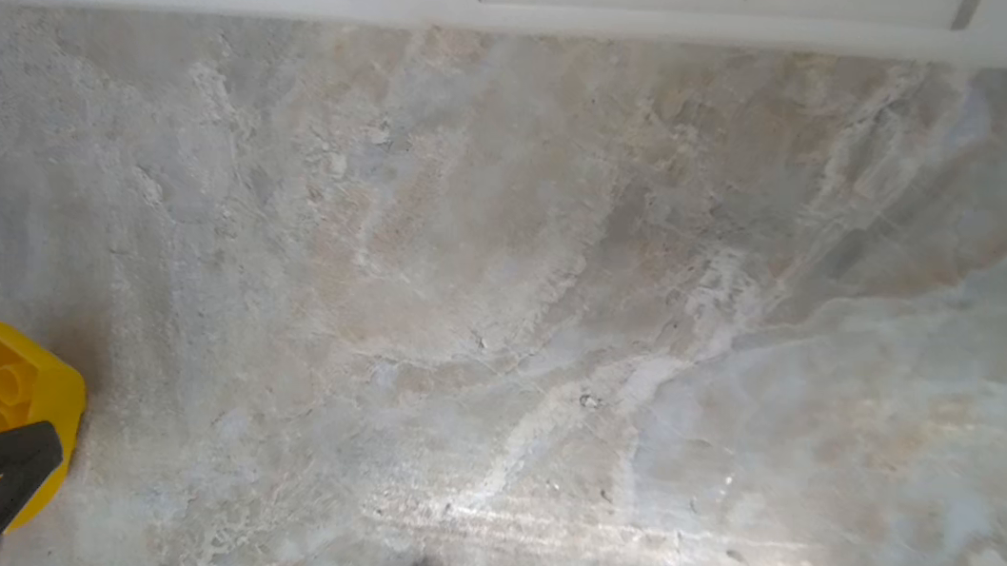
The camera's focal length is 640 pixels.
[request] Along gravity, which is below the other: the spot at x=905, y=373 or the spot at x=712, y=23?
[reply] The spot at x=905, y=373.
